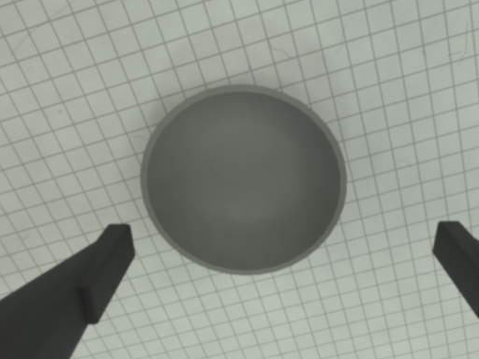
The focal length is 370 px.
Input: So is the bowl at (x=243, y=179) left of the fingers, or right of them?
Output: That's left.
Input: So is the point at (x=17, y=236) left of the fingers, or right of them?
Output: That's left.
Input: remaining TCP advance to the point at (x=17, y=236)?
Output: Approx. 7.9 cm.
